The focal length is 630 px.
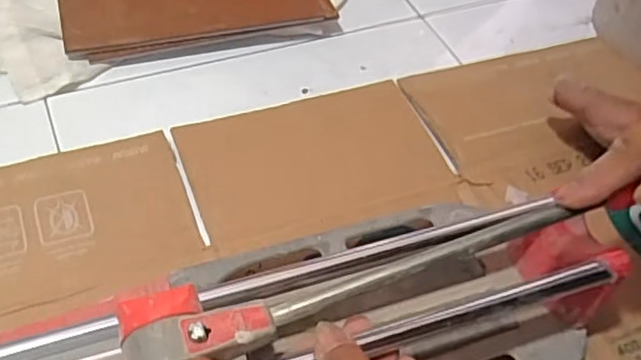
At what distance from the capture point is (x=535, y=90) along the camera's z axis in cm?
65.2

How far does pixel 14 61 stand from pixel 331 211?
0.31 meters

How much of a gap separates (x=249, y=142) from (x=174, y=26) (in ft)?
0.45

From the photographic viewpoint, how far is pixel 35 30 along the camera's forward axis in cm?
54.4

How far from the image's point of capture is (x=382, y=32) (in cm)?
67.2

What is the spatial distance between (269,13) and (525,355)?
0.35 meters

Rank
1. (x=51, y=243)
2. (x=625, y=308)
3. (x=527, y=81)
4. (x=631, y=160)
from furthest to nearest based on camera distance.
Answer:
(x=527, y=81), (x=625, y=308), (x=51, y=243), (x=631, y=160)

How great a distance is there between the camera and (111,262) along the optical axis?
1.476 feet

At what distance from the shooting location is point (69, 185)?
471 millimetres

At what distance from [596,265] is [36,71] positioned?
1.500 ft

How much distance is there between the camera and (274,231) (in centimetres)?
50.1

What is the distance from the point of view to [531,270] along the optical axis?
483mm

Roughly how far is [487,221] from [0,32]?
0.44 metres

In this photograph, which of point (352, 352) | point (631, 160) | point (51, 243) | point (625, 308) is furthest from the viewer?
point (625, 308)

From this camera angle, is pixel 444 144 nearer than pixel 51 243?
No

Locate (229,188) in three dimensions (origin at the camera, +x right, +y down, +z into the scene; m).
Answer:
(-0.075, 0.007, 0.512)

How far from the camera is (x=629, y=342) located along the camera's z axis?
1.689 ft

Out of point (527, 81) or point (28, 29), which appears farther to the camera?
point (527, 81)

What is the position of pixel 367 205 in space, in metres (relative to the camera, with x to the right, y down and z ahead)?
(0.034, 0.019, 0.531)

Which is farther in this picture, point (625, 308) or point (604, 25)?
point (604, 25)

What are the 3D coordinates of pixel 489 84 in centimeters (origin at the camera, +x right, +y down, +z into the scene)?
(15.8, -9.5, 64.3)

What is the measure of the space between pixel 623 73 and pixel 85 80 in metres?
0.53

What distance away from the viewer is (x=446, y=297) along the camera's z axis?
477mm
